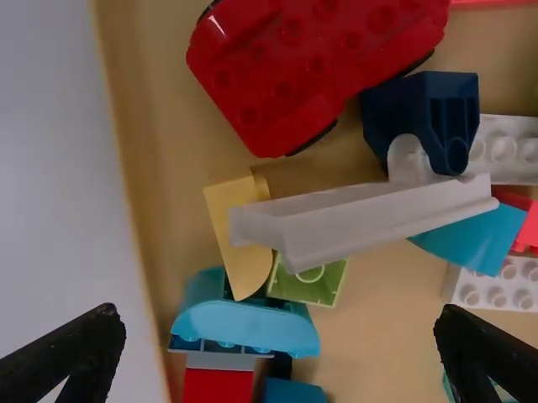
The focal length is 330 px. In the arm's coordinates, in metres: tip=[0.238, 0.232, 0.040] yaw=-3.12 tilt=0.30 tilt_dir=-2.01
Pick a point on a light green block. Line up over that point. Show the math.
Light green block: pixel (316, 287)
Going straight down, the gripper lands at: (264, 273)
Gap right in the image ≈ 0.024 m
Gap up in the image ≈ -0.013 m
Image right, in the arm's axes = (cos(yaw), sin(yaw)) = (cos(-3.12), sin(-3.12)) = (-1.000, -0.022)
Image up, in the arm's axes = (-sin(yaw), cos(yaw)) = (0.022, -1.000)
Move = gap right * image right + gap up * image up = 0.024 * (-1.000, -0.022) + (-0.013) * (0.022, -1.000) = (-0.024, 0.012) m
Goal = tip + move = (0.238, 0.232) + (-0.024, 0.012) = (0.214, 0.244) m
Distance to move = sqrt((-0.024)^2 + 0.012^2) = 0.027 m
Already lined up (within 0.02 m)? 0.027 >= 0.02, so no
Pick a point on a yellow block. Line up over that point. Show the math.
Yellow block: pixel (247, 264)
Going straight down, the gripper lands at: (264, 273)
Gap right in the image ≈ -0.007 m
Gap up in the image ≈ 0.004 m
Image right, in the arm's axes = (cos(yaw), sin(yaw)) = (cos(-3.12), sin(-3.12)) = (-1.000, -0.022)
Image up, in the arm's axes = (-sin(yaw), cos(yaw)) = (0.022, -1.000)
Move = gap right * image right + gap up * image up = -0.007 * (-1.000, -0.022) + 0.004 * (0.022, -1.000) = (0.007, -0.004) m
Goal = tip + move = (0.238, 0.232) + (0.007, -0.004) = (0.245, 0.228) m
Distance to move = sqrt(0.007^2 + (-0.004)^2) = 0.008 m
Already lined up (within 0.02 m)? 0.008 < 0.02, so yes
